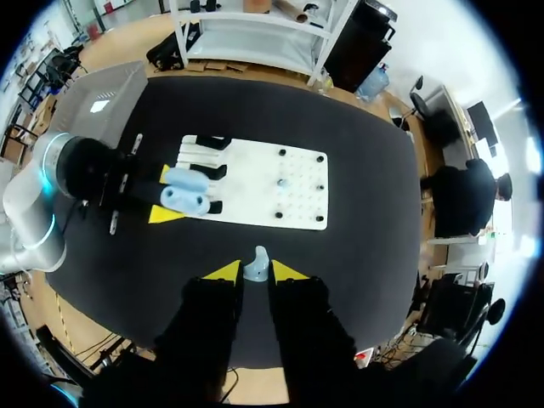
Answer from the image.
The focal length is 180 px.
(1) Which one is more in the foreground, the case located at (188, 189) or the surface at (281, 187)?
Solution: the case located at (188, 189)
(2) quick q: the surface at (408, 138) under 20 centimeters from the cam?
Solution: no
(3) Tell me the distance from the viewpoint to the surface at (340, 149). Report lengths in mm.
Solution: 370 millimeters
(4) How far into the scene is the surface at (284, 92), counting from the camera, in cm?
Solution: 37.8 centimeters
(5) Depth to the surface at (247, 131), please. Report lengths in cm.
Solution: 34.4 centimeters
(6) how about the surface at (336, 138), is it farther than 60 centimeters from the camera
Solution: no
